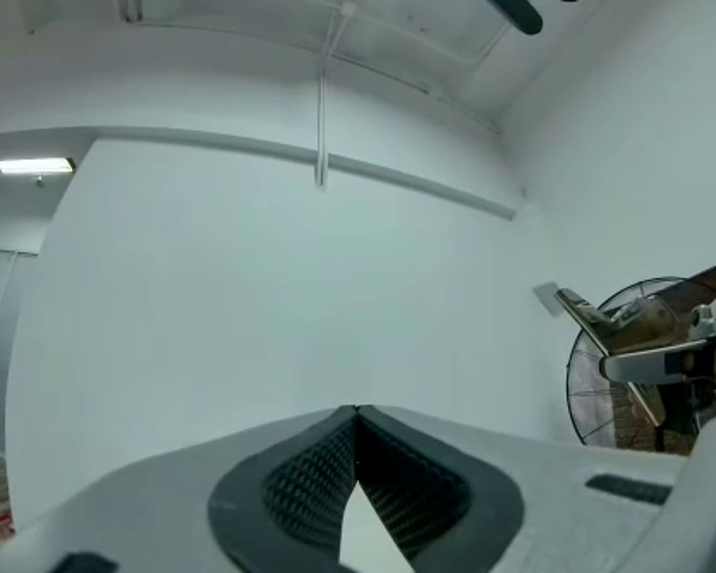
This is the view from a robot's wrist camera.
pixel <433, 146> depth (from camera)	1.400 m
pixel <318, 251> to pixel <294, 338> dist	0.337 m
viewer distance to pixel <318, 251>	0.951 m
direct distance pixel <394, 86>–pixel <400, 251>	1.314 m
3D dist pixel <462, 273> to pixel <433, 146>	0.803 m
